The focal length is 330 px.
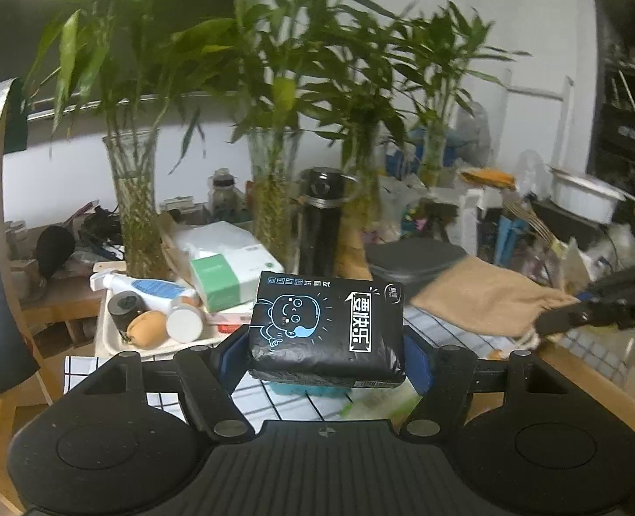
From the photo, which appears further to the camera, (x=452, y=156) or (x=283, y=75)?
(x=452, y=156)

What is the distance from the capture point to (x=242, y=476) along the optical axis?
0.146 feet

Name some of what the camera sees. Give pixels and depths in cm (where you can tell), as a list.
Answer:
- checkered cloth (284, 403): 38.2 cm
- black tissue pack (326, 322): 14.0 cm
- pouch (486, 297)

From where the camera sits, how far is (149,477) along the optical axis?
0.042 meters

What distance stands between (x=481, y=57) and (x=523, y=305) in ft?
2.417

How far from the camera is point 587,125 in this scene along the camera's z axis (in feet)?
2.862

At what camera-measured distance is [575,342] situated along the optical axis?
0.489 metres

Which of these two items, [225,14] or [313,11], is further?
[225,14]

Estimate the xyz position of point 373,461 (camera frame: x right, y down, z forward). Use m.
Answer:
(0.010, 0.036, 0.048)

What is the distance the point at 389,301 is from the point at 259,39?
0.551 meters

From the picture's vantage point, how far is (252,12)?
1.410 ft

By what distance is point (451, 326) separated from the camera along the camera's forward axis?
0.540 meters

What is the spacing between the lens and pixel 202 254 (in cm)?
54.6

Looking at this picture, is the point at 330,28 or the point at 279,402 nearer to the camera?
the point at 279,402

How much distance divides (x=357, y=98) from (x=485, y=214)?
0.407 metres

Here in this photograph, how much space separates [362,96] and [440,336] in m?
0.505

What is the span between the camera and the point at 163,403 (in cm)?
35.0

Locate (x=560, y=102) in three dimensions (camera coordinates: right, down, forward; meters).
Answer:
(0.975, -0.628, 0.918)
